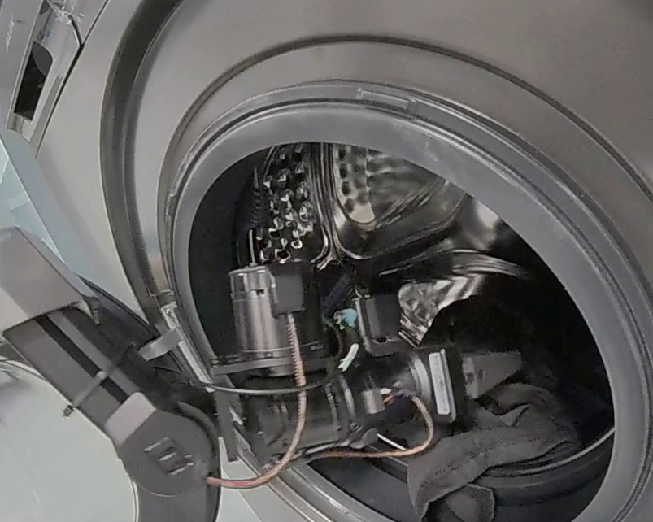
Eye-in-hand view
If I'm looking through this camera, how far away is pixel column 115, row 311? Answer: about 33.5 cm
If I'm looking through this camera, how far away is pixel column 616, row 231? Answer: about 11.9 cm
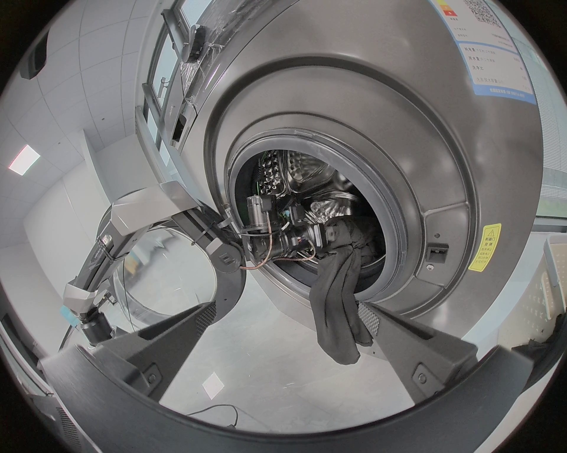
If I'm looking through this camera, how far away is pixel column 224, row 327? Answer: about 66.5 cm
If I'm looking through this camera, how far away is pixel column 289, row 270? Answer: about 37.0 cm
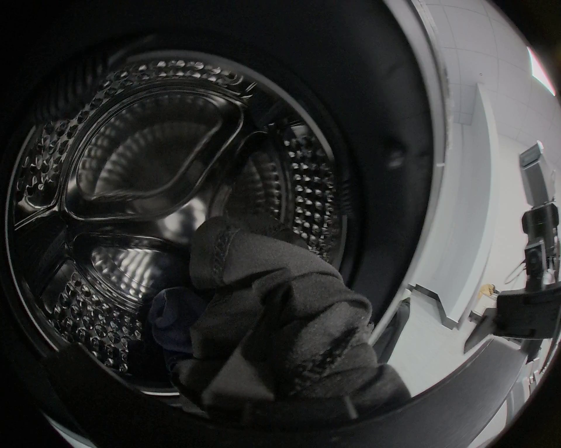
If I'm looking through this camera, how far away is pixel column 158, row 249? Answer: about 23.2 cm
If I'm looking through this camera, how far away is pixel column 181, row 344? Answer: about 14.5 cm
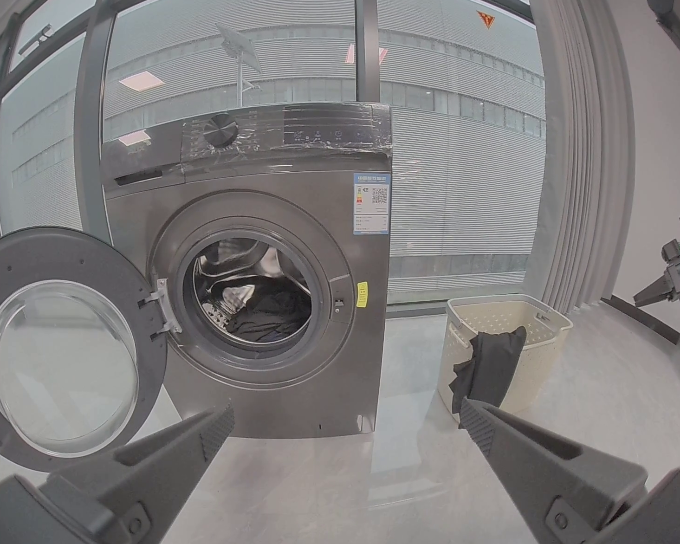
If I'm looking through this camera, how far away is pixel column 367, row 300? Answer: about 48.8 cm
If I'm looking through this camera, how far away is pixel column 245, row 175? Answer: about 39.1 cm
